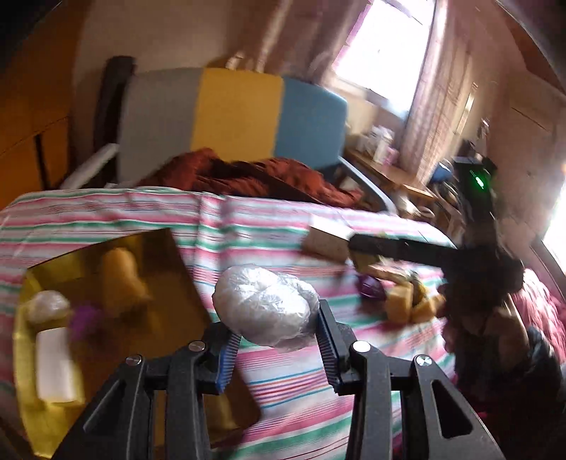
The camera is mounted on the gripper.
the striped cloth near (276, 219) z distance from camera - 472 millimetres.
the gold tray near (106, 262) or the spot at pixel (439, 218) farther away - The spot at pixel (439, 218).
the gold tray near (106, 262) / the spot at pixel (265, 220) distance - 320 millimetres.
the spot at pixel (252, 91) z-depth - 795 millimetres.
nearer of the spot at pixel (265, 220) and the spot at pixel (354, 142) - The spot at pixel (265, 220).
far object the spot at pixel (369, 292) vs the spot at pixel (306, 418) - The spot at pixel (369, 292).
real distance the spot at pixel (439, 218) to the striped cloth near (276, 219) - 2066 millimetres.
the spot at pixel (236, 276) distance from viewpoint - 104 millimetres.
